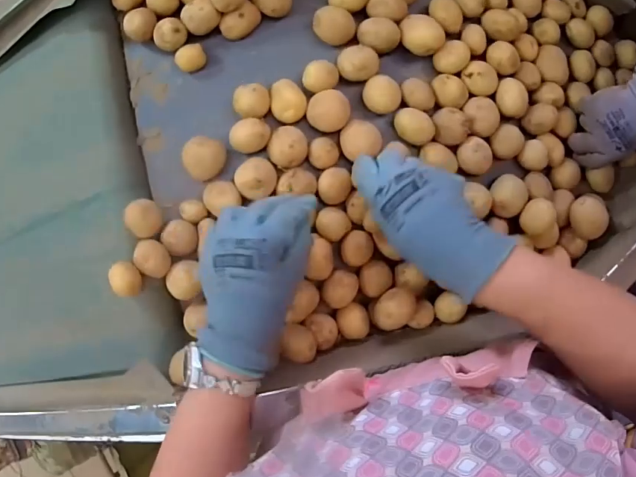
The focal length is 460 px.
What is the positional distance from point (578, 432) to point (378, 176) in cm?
26.9

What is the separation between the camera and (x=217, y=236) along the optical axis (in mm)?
388

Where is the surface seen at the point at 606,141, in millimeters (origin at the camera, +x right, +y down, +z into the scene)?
(335, -126, 453)

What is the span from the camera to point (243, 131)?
1.547 ft

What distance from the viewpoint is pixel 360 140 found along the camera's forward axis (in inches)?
18.71

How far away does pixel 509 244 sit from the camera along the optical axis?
35.3 centimetres

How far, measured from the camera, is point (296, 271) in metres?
0.413

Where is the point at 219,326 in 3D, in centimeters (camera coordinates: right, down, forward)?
(-8.2, 7.2, 37.0)

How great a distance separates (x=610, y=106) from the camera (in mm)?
435

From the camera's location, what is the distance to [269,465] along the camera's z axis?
277 millimetres

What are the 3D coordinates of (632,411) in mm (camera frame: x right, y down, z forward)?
(276, 138, 308)

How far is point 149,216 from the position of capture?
1.537 ft

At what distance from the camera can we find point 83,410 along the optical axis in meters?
0.454
